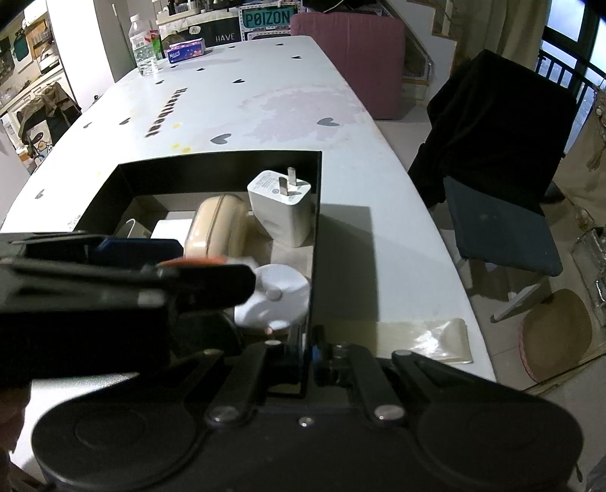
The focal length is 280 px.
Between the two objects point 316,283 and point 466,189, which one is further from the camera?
point 466,189

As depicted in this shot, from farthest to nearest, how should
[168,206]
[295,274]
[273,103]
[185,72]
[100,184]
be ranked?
[185,72] → [273,103] → [100,184] → [168,206] → [295,274]

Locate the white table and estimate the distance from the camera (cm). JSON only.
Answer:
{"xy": [265, 95], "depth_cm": 42.4}

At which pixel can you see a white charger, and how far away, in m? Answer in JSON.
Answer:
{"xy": [282, 206], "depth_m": 0.198}

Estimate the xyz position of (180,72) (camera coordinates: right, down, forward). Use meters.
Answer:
(-0.347, -0.516, 0.576)

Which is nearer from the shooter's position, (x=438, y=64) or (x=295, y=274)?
(x=295, y=274)

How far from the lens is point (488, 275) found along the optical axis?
104.1cm

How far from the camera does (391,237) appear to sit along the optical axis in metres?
0.241

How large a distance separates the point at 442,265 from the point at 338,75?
1.535 ft

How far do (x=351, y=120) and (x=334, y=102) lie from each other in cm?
6.8

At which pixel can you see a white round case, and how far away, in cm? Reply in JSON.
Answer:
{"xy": [280, 299], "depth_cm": 18.6}

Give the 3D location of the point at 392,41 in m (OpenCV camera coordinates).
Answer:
(0.510, -1.359, 1.277)

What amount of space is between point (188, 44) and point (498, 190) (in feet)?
3.550

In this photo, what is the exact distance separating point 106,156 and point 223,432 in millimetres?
479

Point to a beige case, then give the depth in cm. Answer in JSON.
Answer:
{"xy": [218, 223], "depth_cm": 19.3}

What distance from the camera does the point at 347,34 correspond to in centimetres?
124.7

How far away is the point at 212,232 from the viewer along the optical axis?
0.621ft

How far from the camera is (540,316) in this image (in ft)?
2.874

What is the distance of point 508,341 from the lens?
880 millimetres

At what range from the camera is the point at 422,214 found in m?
0.258

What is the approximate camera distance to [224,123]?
36.8 centimetres
